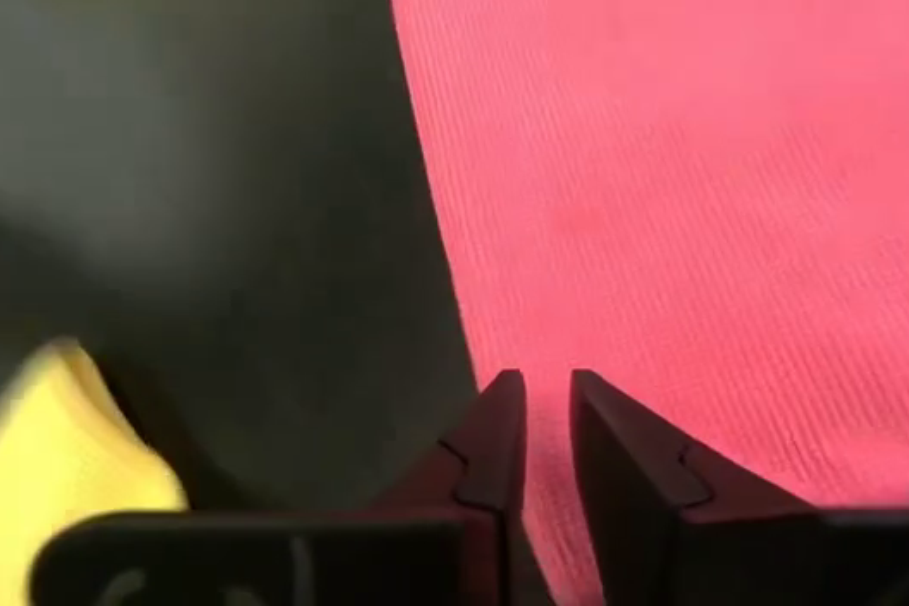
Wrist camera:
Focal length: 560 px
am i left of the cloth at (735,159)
yes
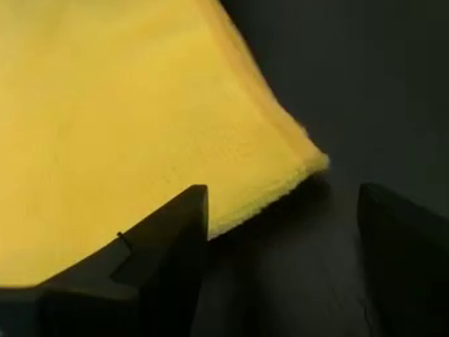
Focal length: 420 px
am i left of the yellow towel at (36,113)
no
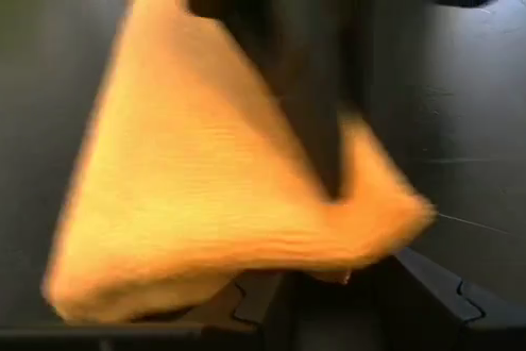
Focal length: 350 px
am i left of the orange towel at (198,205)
no
